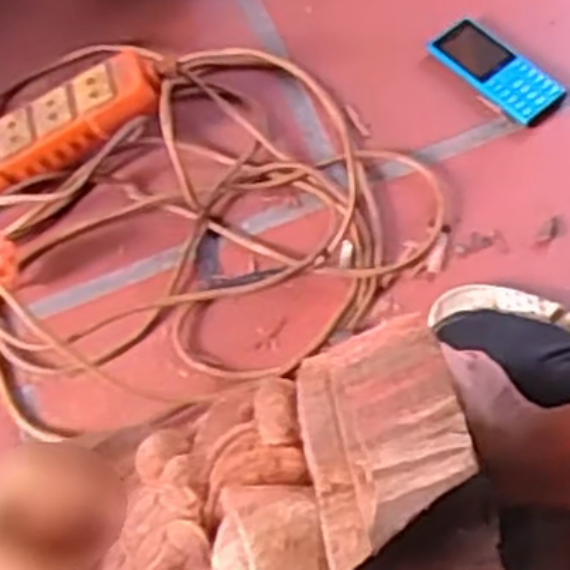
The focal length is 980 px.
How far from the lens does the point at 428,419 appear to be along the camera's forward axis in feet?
1.326

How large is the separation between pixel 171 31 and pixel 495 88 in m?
0.323

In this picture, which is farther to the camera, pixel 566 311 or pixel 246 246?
pixel 246 246

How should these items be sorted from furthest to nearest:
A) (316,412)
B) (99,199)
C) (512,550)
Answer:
(99,199) > (512,550) > (316,412)

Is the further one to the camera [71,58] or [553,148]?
[71,58]

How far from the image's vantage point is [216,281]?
0.797 metres

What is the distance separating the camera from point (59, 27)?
948 mm

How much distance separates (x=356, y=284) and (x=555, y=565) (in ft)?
0.816

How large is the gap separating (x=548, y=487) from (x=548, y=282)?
23.9cm

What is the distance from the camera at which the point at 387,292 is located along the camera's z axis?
0.757 meters

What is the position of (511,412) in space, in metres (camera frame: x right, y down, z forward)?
(0.126, 0.071, 0.541)

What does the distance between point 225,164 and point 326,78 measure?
0.123m

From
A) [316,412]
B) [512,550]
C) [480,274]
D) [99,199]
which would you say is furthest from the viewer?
[99,199]

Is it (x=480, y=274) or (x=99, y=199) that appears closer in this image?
(x=480, y=274)

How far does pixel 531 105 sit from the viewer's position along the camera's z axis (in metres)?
0.808

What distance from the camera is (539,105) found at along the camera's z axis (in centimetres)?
80.6

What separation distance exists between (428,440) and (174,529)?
11.5cm

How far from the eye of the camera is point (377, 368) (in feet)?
1.371

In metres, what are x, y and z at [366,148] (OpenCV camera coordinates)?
(0.069, -0.116, 0.830)

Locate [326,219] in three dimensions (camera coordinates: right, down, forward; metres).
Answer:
(0.034, -0.054, 0.799)

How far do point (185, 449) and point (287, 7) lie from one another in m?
0.567

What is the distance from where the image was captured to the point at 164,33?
944mm

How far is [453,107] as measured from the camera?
834 millimetres
